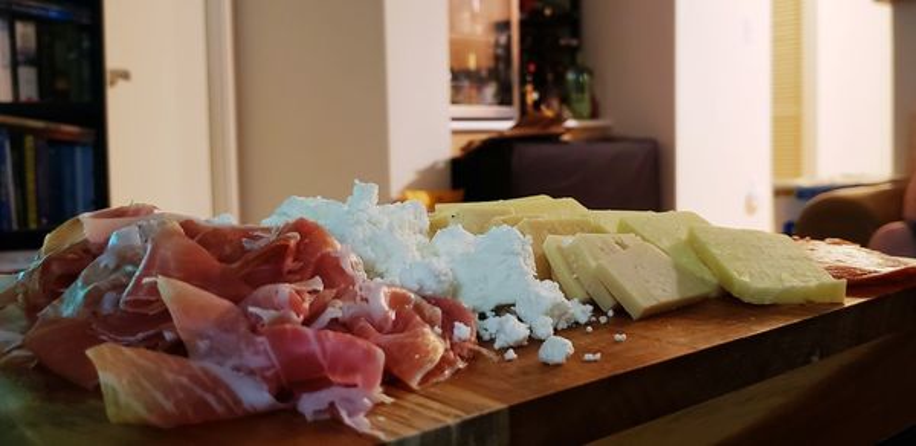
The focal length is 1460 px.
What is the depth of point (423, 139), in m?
4.402
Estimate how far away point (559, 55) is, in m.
5.366
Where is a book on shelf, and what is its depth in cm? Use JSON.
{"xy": [26, 60], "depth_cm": 374.4}
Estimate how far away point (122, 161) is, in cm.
425.7
